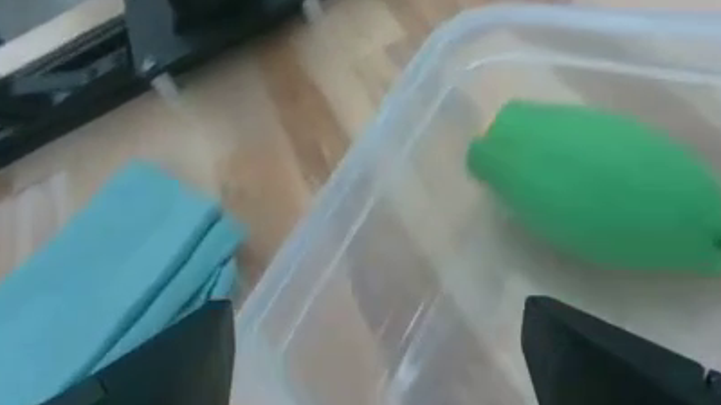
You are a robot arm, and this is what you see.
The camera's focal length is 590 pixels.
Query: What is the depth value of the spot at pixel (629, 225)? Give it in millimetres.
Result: 192
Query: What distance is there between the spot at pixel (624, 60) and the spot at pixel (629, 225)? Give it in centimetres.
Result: 5.7
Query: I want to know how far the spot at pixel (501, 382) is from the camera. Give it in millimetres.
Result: 207
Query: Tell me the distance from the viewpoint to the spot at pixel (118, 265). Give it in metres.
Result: 0.272
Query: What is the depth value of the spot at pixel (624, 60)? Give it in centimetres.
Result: 20.5
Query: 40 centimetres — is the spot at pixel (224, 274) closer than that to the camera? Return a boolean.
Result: True
